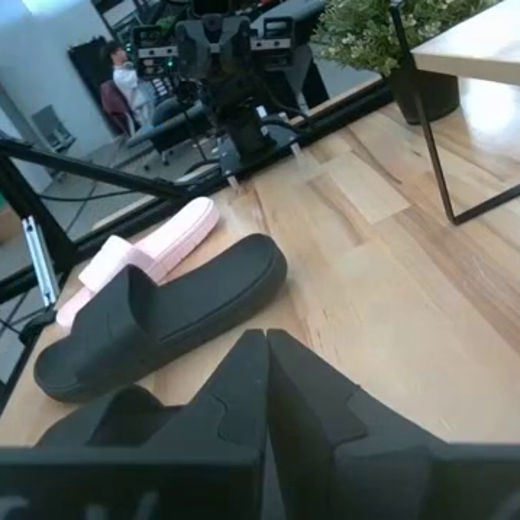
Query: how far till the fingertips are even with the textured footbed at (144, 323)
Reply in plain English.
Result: For the fingertips to be even with the textured footbed at (144, 323), the arm must advance 0.272m.
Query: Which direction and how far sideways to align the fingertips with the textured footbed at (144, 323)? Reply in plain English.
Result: Seen from the wrist camera, the textured footbed at (144, 323) is offset from the fingertips by 0.082m to the left.
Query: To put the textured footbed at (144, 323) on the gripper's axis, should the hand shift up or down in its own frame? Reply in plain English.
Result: For pointing at the textured footbed at (144, 323), the required vertical shift in the tool frame is down.
